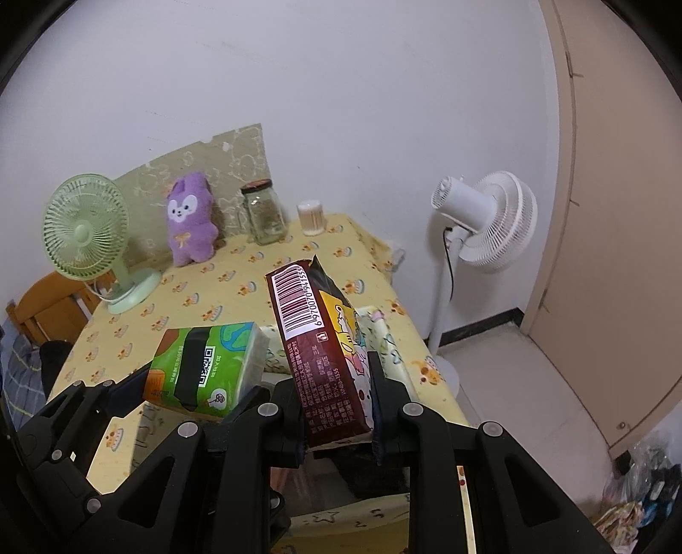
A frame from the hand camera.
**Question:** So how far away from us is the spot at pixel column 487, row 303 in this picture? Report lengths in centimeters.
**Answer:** Approximately 107.2 cm.

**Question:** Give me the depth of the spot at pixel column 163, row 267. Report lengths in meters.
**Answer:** That's 0.588 m.

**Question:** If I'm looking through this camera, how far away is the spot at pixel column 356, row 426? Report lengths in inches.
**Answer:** It's roughly 2.8 in from the lens.

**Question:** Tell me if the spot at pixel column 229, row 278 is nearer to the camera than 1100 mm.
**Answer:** yes

